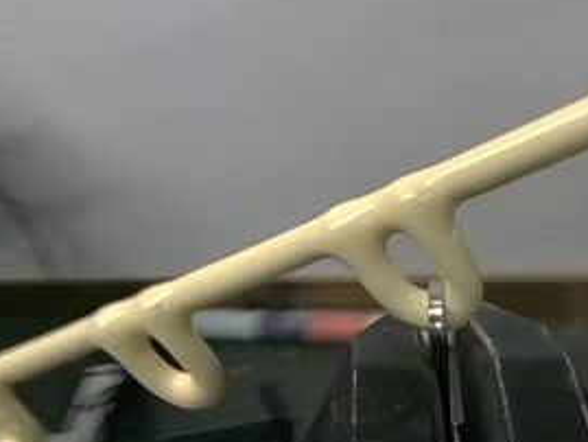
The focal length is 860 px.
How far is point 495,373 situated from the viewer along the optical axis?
78mm

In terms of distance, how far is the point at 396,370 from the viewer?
7.8 cm

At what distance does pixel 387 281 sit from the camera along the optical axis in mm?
96

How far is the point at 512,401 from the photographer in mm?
74

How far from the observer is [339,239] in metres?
0.100

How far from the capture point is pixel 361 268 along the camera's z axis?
99 mm

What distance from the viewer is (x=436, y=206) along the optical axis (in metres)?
0.096

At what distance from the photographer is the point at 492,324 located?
86 millimetres
